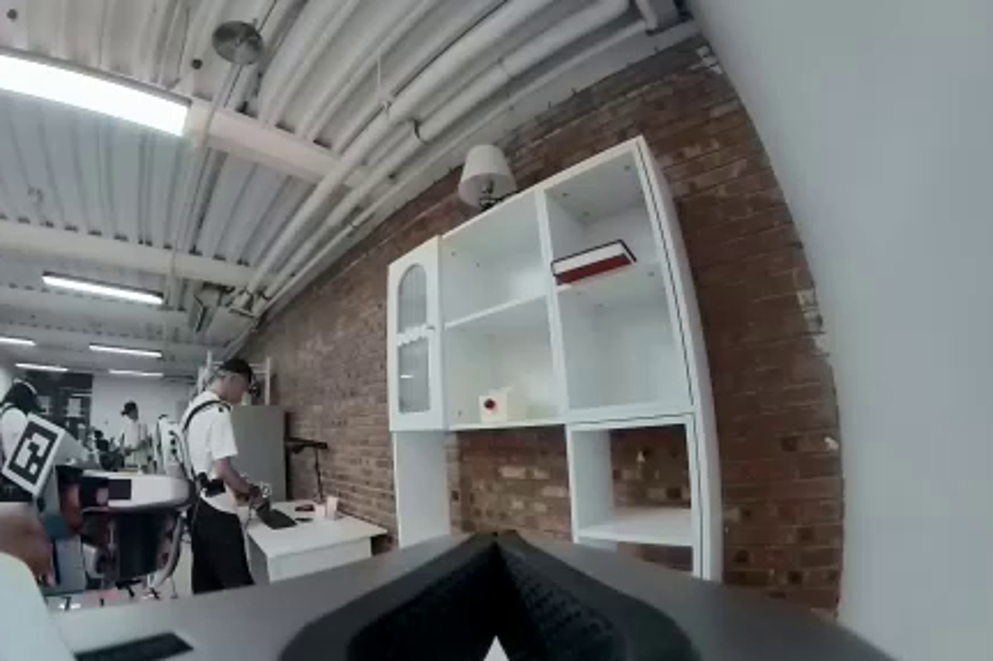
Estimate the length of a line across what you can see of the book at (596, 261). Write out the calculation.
Real size ≈ 17.7 cm
Endpoints: (553, 275), (630, 250)
Apparent size = sqrt((630 - 553)^2 + (275 - 250)^2) = 81 px
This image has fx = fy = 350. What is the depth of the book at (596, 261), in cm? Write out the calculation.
Depth = focal length * real size / apparent size = 350 * 17.7 / 81 = 76.5 cm
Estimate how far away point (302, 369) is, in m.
2.771
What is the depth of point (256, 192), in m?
2.119
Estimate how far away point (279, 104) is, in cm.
144.3
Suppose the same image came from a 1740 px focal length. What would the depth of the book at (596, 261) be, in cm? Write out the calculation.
Depth = focal length * real size / apparent size = 1740 * 17.7 / 81 = 380.2 cm
